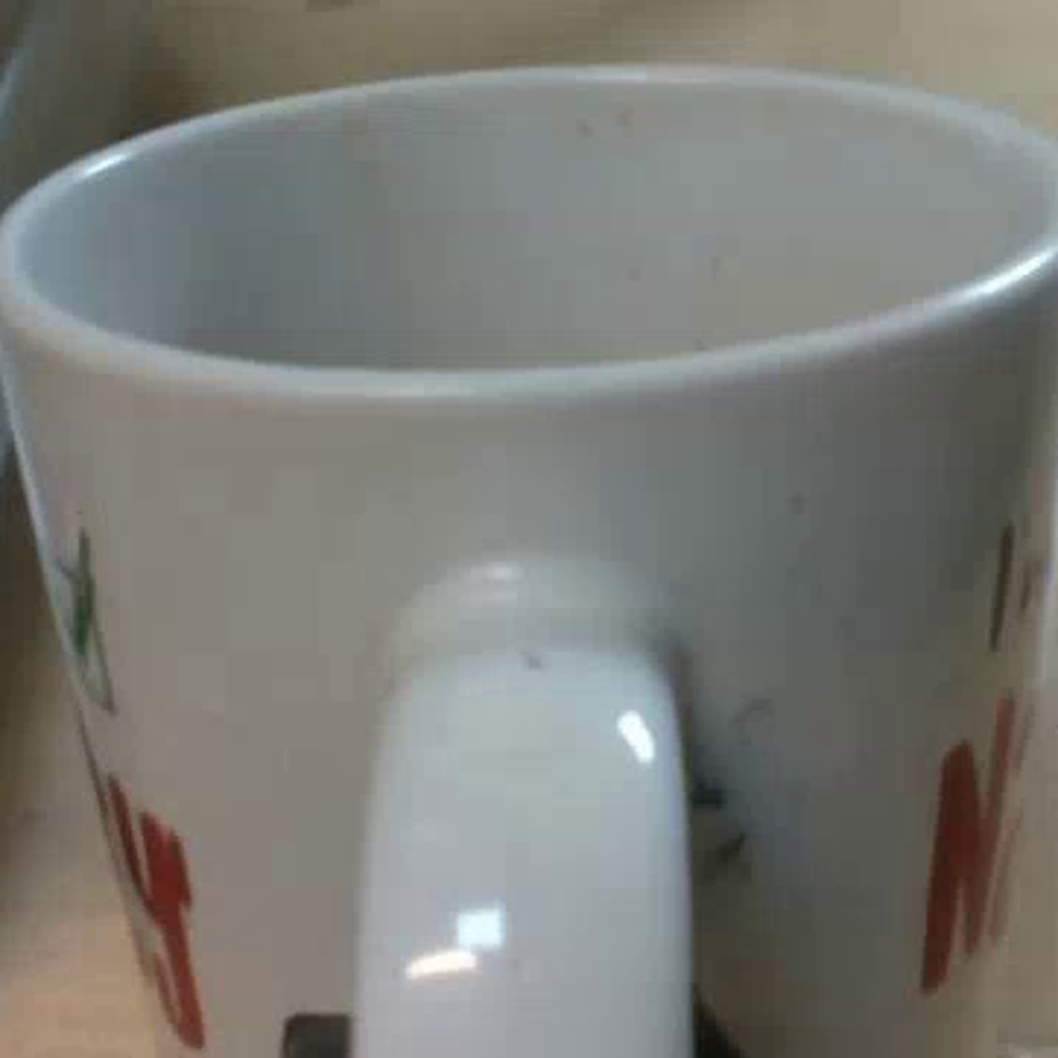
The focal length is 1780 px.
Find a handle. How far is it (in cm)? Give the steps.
Location: (518, 936)
Edge pixels: (355, 1011), (691, 1011)
Size in pixels = 691 - 355 = 336 px
Physical size ≈ 1.7 cm
Depth = focal length · physical size / size in pixels = 1780 · 1.7 / 336 = 9.0 cm
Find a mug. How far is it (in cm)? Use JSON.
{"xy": [547, 381], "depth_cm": 10.7}
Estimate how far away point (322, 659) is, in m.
0.12
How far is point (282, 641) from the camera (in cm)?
11.7
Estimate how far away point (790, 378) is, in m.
0.11
